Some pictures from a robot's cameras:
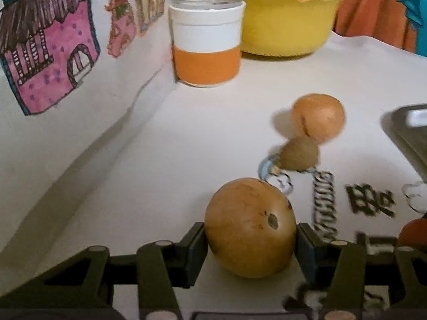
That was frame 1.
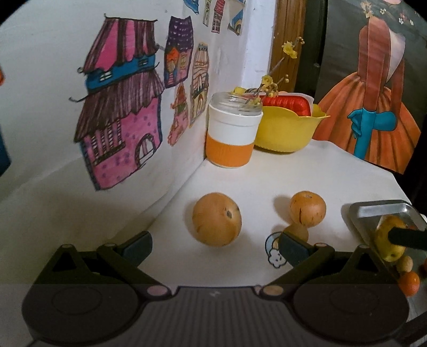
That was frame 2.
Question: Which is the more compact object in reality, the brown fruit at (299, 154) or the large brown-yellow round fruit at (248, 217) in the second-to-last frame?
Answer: The brown fruit.

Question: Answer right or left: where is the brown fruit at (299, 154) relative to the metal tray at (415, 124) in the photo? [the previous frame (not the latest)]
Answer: Left.

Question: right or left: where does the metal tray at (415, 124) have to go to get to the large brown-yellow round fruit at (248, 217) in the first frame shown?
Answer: Left.

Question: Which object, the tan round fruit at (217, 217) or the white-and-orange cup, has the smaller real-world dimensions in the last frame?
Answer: The tan round fruit.

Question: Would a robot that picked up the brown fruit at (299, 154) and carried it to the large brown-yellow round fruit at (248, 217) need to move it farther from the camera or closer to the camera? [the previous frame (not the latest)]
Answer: Closer.

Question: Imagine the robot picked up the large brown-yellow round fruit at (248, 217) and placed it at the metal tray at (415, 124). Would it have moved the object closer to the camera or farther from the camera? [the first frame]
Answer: Farther.

